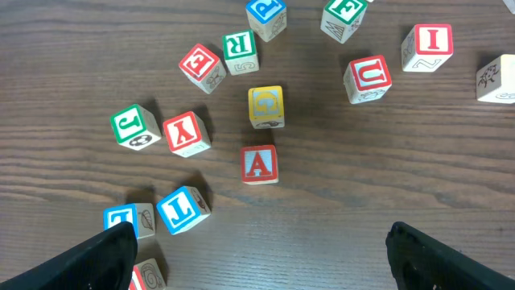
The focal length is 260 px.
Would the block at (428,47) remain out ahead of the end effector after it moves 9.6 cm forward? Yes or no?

yes

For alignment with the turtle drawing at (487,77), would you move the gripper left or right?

It's right for the turtle drawing at (487,77).

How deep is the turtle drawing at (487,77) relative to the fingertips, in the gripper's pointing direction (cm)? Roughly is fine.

Looks like 16 cm.

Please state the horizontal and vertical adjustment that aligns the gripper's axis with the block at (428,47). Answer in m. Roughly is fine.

It's 0.15 m right and 0.05 m up in the gripper's frame.

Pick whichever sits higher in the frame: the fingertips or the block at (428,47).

In the frame, the block at (428,47) appears higher than the fingertips.

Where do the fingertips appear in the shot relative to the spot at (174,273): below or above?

The fingertips appear above the spot at (174,273) in the shot.

